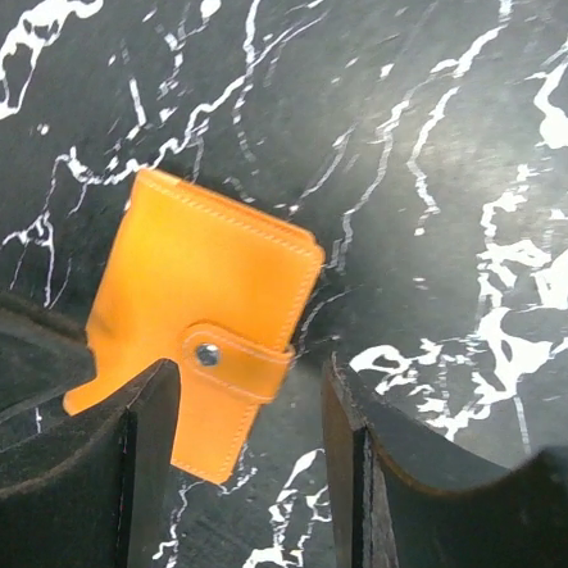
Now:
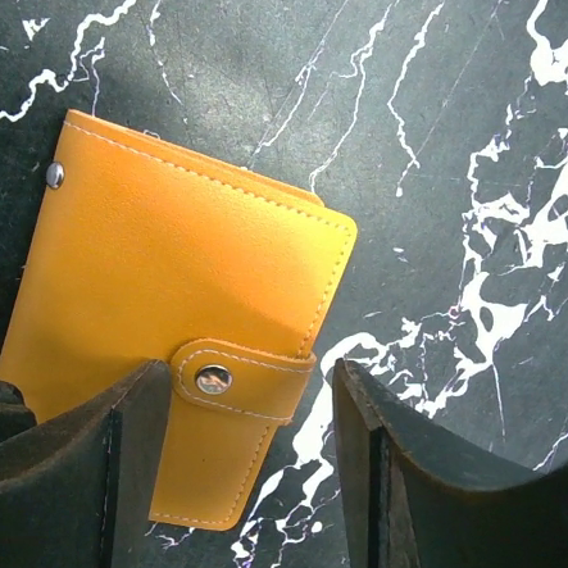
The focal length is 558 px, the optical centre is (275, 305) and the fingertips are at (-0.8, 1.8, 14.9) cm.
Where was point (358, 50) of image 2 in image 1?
[384, 123]
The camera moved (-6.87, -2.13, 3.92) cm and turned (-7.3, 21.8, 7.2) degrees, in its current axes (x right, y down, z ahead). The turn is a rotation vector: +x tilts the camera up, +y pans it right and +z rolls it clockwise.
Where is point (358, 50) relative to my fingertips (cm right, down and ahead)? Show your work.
Match in image 1: (384, 123)
Lens distortion: small
With the camera's turn undone = (384, 123) rotated by (7.3, -21.8, -7.2) degrees = (139, 39)
Shift in x = 139 - 358 = -219 px
Pixels from centre = 139 - 275 = -136 px
Depth = (focal length × move right - pixels from centre × move ahead) / shift = (558 × (-6.87) - (-136) × 3.92) / (-219) = (-3833.46 - (-533.12)) / (-219) = -3300.34 / (-219) = 15.1 cm
Right of the camera = (x - centre x) × depth / focal length = (358 - 275) × 15.1 / 558 = 2.2 cm
Down from the camera = (y - centre y) × depth / focal length = (50 - 305) × 15.1 / 558 = -6.9 cm
From the fingertips = (right, down, depth) - fingertips = (2.2, -6.9, 15.1) - (-0.8, 1.8, 14.9) = (3.0, -8.7, 0.2) cm
Between the fingers? no
